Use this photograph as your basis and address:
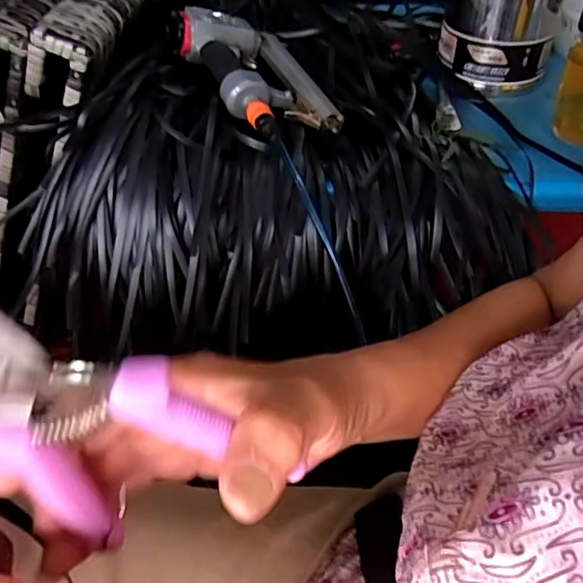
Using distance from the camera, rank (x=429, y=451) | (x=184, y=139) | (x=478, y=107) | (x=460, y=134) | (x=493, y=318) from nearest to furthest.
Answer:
(x=429, y=451)
(x=493, y=318)
(x=184, y=139)
(x=460, y=134)
(x=478, y=107)

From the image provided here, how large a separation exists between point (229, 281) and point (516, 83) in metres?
0.50

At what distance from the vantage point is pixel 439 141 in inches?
24.61

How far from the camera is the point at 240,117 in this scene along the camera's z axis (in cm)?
63.2

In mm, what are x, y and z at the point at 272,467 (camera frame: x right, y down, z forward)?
(-6, 56, 192)

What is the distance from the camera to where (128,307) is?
0.61m

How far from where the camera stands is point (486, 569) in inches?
6.81

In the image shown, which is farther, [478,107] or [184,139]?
[478,107]

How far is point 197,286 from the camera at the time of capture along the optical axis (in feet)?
1.86

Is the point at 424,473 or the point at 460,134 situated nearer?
the point at 424,473

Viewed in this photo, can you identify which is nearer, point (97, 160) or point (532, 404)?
point (532, 404)

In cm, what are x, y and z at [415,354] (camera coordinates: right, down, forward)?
(6.6, 3.2, 30.6)

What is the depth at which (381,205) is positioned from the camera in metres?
0.61

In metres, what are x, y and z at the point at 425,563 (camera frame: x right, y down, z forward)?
(0.042, 0.084, 0.190)

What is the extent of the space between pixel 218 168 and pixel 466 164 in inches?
11.25

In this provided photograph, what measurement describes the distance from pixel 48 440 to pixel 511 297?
11.70 inches

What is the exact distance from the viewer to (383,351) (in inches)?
11.94

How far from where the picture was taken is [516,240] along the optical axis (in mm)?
614

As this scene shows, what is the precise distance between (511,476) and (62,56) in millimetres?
583

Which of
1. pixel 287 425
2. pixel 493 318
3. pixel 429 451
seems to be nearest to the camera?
pixel 287 425

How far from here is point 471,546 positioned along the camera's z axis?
0.589 ft

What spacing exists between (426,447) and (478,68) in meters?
0.62

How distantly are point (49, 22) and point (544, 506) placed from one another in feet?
2.07
